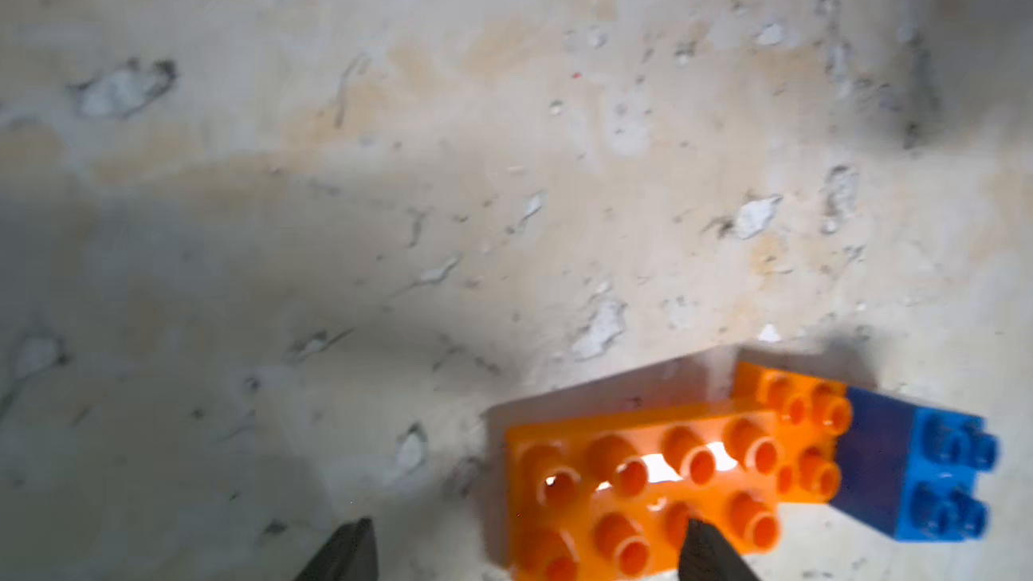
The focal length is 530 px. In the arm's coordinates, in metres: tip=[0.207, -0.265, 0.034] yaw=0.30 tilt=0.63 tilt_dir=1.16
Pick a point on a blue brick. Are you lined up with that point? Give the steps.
Blue brick: at (914, 454)
Going straight down, the gripper lands at: (508, 519)
Gap right in the image: about 0.091 m
Gap up in the image: about 0.005 m
Image right, in the arm's axes = (cos(yaw), sin(yaw)) = (cos(0.30), sin(0.30)) = (0.955, 0.296)
Image up, in the arm's axes = (-sin(yaw), cos(yaw)) = (-0.296, 0.955)
Move = gap right * image right + gap up * image up = 0.091 * (0.955, 0.296) + 0.005 * (-0.296, 0.955) = (0.085, 0.032) m
New position = tip + move = (0.207, -0.265) + (0.085, 0.032) = (0.292, -0.233) m
Distance to move = sqrt(0.085^2 + 0.032^2) = 0.091 m
Lined up (within 0.02 m)? 0.091 >= 0.02, so no
